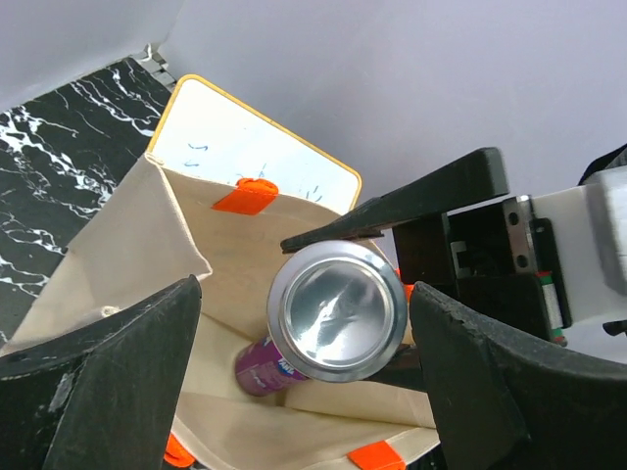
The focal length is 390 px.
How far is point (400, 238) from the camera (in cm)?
22.8
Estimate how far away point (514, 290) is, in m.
0.17
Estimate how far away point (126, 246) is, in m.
0.30
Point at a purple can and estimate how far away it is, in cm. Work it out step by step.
Position in the image: (265, 372)
Endpoints: (244, 350), (280, 389)
Size in pixels = √((280 − 244)² + (389 − 350)²) = 53 px
Real size ≈ 6.4 cm
Distance = focal length × real size / size in pixels = 390 × 6.4 / 53 = 47.1 cm
